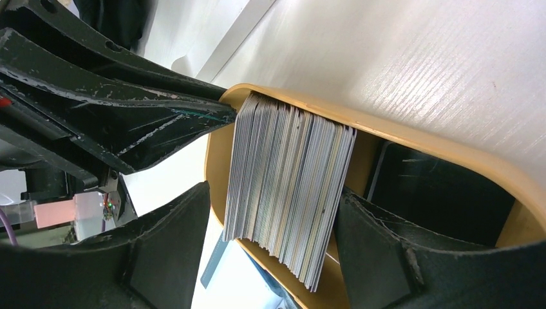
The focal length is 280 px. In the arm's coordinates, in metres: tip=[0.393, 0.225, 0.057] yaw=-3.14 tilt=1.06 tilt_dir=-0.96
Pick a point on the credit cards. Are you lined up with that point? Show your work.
Credit cards: pixel (290, 187)
Where the gripper would land if lowered vertically: (276, 185)
Error right in the image: about 0.009 m
Error up in the image: about 0.001 m
Image right, in the arm's axes = (cos(yaw), sin(yaw)) = (cos(-3.14), sin(-3.14)) = (-1.000, -0.002)
Image up, in the arm's axes = (-sin(yaw), cos(yaw)) = (0.002, -1.000)
Move = error right * image right + error up * image up = 0.009 * (-1.000, -0.002) + 0.001 * (0.002, -1.000) = (-0.009, -0.001) m
Target = tip + move = (0.393, 0.225) + (-0.009, -0.001) = (0.384, 0.224) m
Length of the move = sqrt((-0.009)^2 + (-0.001)^2) = 0.009 m
Lined up (within 0.02 m)? 0.009 < 0.02, so yes
